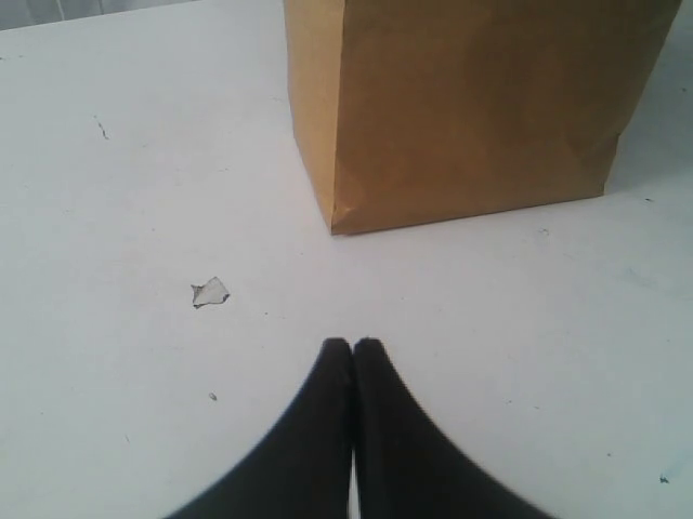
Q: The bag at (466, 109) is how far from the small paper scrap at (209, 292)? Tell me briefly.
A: ~179 millimeters
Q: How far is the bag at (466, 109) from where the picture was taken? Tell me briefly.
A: Roughly 301 millimeters.
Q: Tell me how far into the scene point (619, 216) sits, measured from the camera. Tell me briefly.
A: Close to 369 millimeters.
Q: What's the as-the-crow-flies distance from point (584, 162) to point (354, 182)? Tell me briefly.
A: My estimate is 158 millimeters.
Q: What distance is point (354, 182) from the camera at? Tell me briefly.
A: I'd estimate 316 millimeters.
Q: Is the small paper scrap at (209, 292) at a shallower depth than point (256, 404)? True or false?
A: false
